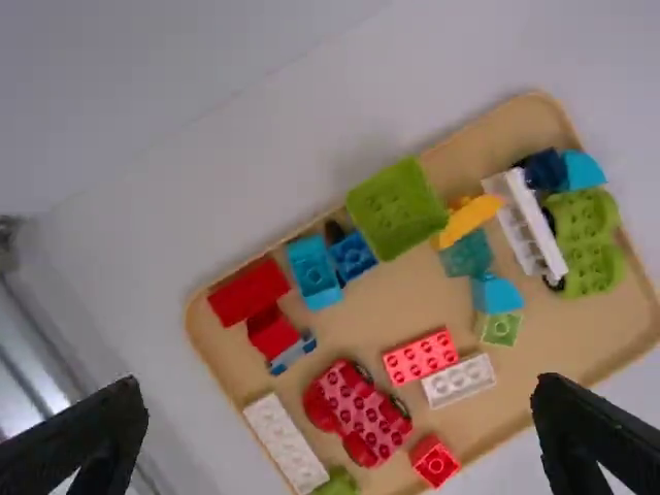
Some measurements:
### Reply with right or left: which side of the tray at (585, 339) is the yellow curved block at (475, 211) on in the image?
left

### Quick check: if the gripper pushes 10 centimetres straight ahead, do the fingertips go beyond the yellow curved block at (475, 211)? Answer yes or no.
no

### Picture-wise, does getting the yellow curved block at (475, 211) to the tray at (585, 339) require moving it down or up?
down

